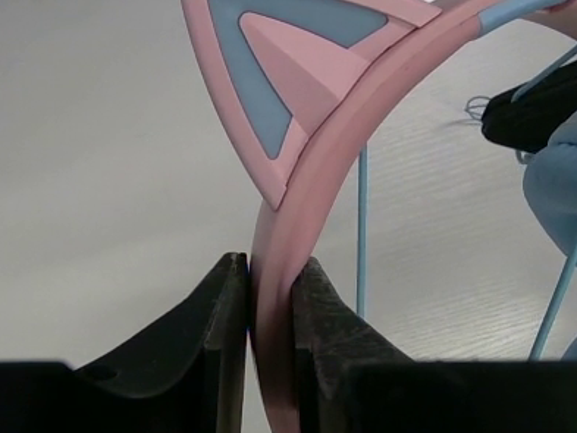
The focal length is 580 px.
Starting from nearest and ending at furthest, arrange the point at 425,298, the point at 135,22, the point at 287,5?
1. the point at 287,5
2. the point at 135,22
3. the point at 425,298

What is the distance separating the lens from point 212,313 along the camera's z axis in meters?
0.102

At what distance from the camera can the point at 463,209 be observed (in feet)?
1.314

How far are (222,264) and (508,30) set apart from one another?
0.342 metres

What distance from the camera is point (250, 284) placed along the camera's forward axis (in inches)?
5.21

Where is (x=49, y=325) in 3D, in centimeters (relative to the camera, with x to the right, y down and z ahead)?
(-15.9, 7.2, 38.4)

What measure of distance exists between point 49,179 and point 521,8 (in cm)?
33.6

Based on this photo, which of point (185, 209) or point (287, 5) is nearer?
point (287, 5)

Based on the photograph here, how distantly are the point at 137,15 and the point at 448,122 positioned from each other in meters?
0.223

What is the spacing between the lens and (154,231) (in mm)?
386

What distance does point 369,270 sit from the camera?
15.68 inches

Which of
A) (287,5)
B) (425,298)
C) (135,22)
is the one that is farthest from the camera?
(425,298)

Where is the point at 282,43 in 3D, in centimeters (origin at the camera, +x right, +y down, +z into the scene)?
(-0.1, -3.3, 10.9)

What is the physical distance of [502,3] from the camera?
0.110 m

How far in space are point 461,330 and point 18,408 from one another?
15.82 inches

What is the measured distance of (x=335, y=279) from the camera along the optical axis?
39.7cm

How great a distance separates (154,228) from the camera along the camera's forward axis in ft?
1.265

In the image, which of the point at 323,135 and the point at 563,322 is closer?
the point at 323,135

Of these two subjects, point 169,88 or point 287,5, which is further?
point 169,88

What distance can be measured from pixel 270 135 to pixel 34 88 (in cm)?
31.3

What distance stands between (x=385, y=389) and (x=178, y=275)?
1.199 ft

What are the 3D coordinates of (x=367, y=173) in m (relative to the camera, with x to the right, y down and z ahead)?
(0.054, -0.029, 0.394)

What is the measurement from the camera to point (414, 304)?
402 millimetres
